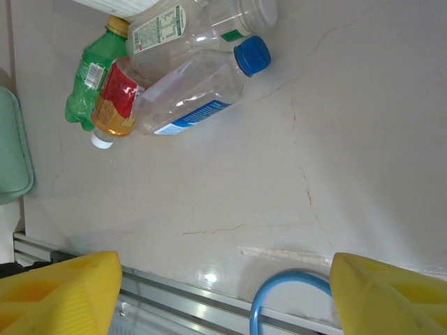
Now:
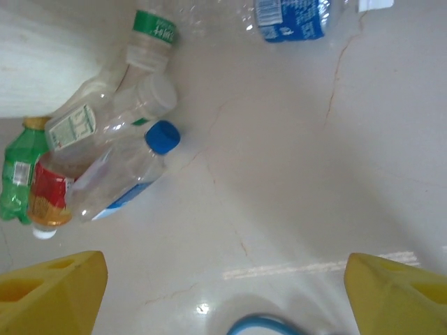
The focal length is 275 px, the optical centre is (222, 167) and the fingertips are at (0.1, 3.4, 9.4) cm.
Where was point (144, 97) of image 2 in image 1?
[247, 5]
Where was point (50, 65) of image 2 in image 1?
out of view
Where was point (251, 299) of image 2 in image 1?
[301, 251]
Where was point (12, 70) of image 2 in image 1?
out of view
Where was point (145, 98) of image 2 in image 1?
[247, 6]
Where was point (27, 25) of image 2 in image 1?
out of view
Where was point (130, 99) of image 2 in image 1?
[230, 5]
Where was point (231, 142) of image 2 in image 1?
[327, 76]
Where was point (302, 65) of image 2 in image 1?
out of view
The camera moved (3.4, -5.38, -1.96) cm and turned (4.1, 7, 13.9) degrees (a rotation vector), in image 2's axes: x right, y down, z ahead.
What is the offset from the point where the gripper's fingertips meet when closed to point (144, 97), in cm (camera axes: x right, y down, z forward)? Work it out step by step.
In image 1: (247, 5)
Lens distortion: small
Corrected for the turn = (247, 5) rotated by (-4.1, -7, -13.9) degrees = (177, 32)
Parallax in y = 32 - 97 = -65 px
Pixels from centre = 32 - 167 = -135 px
Depth = (focal length · move down - pixels from centre · move ahead) / parallax = (275 · (-5.38) - (-135) · (-1.96)) / (-65) = (-1479.5 - 264.6) / (-65) = -1744.1 / (-65) = 26.8 cm
Right of the camera = (x - centre x) · depth / focal length = (144 - 222) · 26.8 / 275 = -7.6 cm
Down from the camera = (y - centre y) · depth / focal length = (97 - 167) · 26.8 / 275 = -6.8 cm
From the fingertips = (right, down, depth) - fingertips = (-7.6, -6.8, 26.8) - (0.1, 3.4, 9.4) = (-7.7, -10.2, 17.4) cm
If I closed now, would that point be between the fingertips? no
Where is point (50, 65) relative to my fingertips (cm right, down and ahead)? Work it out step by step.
In image 1: out of view, so can't triangulate
Depth by eye ≈ 24.8 cm
Right of the camera ≈ -15.7 cm
Down from the camera ≈ -9.3 cm
From the fingertips = (right, down, depth) - fingertips = (-15.7, -9.3, 24.8) - (0.1, 3.4, 9.4) = (-15.8, -12.7, 15.4) cm
If I closed now, would that point be between the fingertips? no
